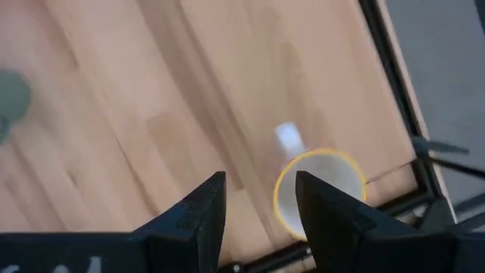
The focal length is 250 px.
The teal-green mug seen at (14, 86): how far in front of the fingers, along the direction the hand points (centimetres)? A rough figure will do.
23 centimetres
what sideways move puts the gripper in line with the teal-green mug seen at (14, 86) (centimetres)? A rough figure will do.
left by 31 centimetres
